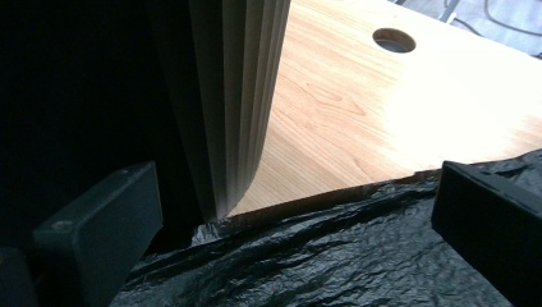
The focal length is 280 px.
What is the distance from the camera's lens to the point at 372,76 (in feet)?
0.917

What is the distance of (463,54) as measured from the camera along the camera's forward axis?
314 mm

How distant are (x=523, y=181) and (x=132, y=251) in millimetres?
272

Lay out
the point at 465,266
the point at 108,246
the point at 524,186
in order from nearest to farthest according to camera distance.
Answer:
the point at 108,246 < the point at 465,266 < the point at 524,186

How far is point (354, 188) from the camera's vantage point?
0.659 feet

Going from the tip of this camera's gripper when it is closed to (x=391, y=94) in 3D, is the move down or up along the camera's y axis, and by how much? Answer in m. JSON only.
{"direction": "up", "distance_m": 0.063}

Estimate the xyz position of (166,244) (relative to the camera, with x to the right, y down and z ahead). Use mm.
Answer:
(-61, 54, 164)

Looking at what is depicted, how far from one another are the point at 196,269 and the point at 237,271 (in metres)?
0.024

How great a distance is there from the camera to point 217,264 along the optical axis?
165mm

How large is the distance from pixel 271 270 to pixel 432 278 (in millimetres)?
99

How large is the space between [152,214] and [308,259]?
0.382ft

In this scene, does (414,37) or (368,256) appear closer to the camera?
(368,256)

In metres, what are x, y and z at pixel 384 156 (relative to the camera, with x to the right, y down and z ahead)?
(0.091, 0.003, 0.222)

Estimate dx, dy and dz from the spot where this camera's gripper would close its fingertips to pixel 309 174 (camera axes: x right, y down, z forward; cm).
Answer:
(2.0, 0.9, 9.5)

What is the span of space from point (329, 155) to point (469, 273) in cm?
11.6

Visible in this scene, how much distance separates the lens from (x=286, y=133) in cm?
22.8

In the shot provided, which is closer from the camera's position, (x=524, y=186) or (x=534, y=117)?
(x=524, y=186)

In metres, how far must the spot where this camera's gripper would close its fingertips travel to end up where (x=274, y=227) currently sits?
0.081

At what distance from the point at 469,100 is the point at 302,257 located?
0.756ft

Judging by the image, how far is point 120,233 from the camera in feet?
0.219

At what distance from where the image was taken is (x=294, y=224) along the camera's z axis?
18.3cm

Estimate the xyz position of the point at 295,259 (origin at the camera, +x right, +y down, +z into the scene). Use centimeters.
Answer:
(1.6, 6.5, 17.0)

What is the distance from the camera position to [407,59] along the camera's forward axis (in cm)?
30.0

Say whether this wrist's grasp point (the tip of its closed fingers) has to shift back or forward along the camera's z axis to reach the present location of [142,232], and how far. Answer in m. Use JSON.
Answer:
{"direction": "back", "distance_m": 0.037}

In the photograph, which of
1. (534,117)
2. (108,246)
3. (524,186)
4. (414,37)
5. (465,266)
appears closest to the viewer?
(108,246)

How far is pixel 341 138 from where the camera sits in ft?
0.752

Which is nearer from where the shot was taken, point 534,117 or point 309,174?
point 309,174
